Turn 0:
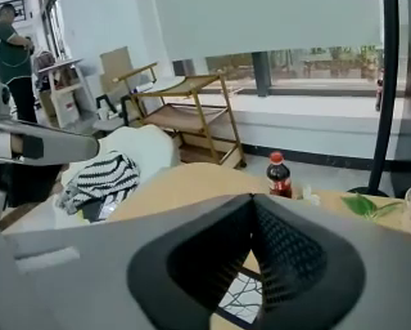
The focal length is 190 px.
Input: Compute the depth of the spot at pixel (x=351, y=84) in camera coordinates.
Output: 0.923 m
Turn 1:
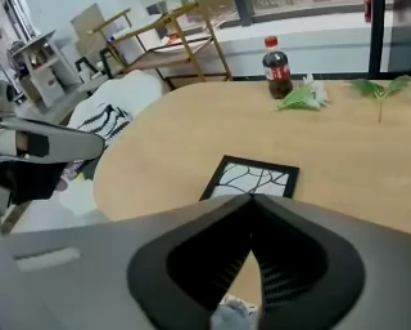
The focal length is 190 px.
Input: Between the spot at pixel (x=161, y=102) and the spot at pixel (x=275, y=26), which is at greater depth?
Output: the spot at pixel (x=275, y=26)
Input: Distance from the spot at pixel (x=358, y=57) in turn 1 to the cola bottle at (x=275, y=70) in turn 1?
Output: 0.790 m
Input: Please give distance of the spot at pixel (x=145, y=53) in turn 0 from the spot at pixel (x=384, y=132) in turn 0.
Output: 1.708 m
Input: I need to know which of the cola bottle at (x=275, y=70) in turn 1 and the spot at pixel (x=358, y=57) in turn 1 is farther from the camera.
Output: the spot at pixel (x=358, y=57) in turn 1
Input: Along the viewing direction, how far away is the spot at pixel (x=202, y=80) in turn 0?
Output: 0.984 m
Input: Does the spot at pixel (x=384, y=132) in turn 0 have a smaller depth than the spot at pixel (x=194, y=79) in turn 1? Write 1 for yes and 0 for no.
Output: 1
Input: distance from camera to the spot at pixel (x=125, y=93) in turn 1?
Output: 1.038 m
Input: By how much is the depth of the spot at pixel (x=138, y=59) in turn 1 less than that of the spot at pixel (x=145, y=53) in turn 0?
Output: 0.241 m
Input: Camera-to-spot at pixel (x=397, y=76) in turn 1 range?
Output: 0.539 m
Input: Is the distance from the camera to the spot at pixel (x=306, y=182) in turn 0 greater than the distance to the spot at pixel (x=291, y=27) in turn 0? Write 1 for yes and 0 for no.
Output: 1
